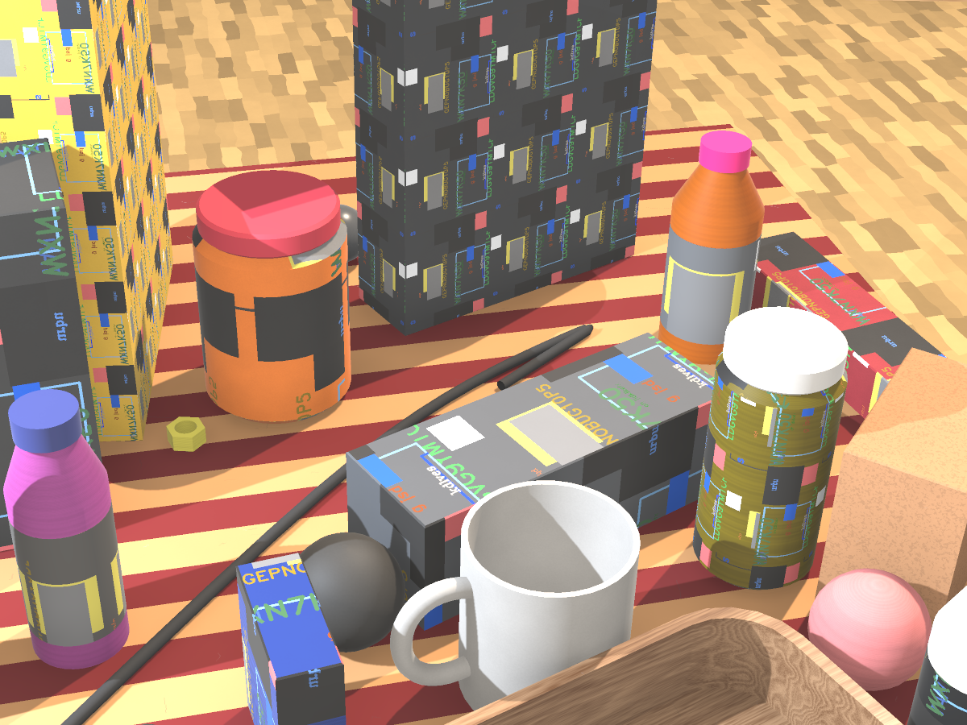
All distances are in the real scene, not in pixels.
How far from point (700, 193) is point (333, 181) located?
343 millimetres

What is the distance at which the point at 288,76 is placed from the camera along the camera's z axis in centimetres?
316.9

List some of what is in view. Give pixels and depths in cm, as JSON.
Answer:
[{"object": "ball", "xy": [355, 587], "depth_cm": 71.2}, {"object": "mug", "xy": [522, 622], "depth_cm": 66.5}]

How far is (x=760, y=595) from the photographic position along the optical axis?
786mm

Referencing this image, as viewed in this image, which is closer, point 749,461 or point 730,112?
point 749,461

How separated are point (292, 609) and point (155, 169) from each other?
0.41 meters

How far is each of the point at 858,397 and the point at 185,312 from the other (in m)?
0.42

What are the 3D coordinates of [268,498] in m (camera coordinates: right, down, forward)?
(-0.117, 0.074, 0.841)

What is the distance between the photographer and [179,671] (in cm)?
73.2

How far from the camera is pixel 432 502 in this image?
2.415 ft

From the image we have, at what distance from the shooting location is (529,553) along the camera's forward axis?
741 mm

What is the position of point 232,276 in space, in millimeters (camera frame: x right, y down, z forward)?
(-136, -47, 838)

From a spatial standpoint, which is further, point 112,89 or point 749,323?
point 112,89

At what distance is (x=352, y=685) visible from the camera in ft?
2.39

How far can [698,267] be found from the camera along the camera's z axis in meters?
0.92

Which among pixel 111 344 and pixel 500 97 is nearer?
pixel 111 344

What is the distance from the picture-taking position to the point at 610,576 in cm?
72.8

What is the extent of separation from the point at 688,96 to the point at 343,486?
2419 mm
